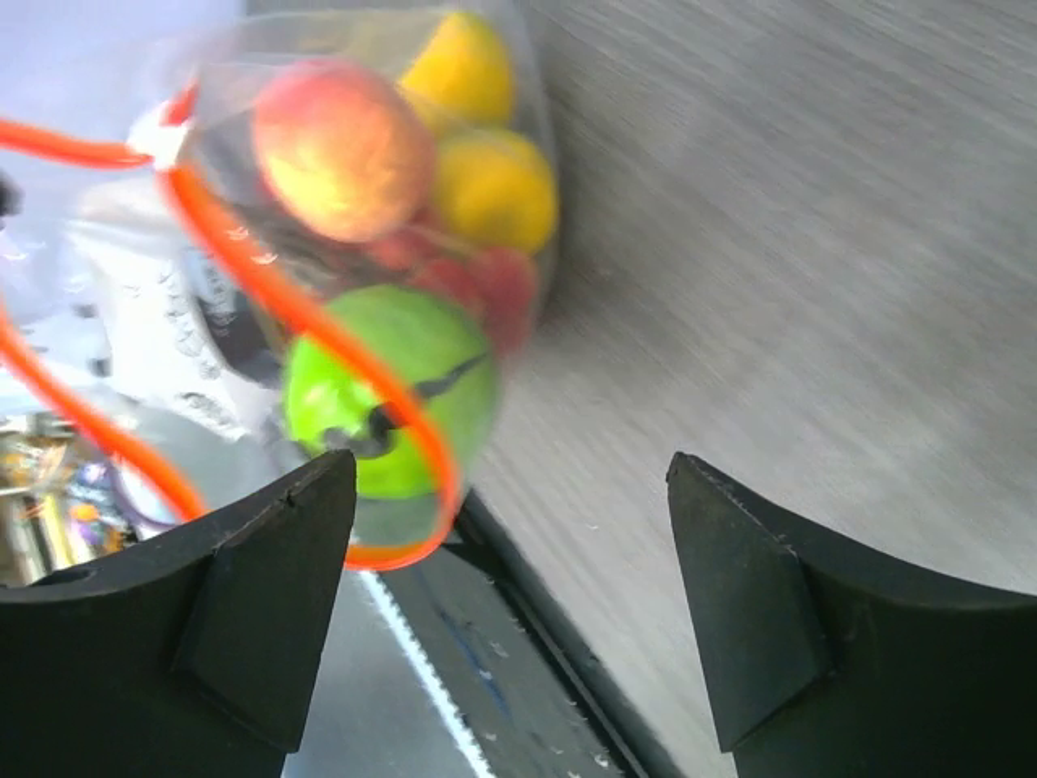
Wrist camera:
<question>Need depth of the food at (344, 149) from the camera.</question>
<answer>223 mm</answer>
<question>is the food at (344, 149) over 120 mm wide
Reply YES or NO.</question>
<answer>NO</answer>
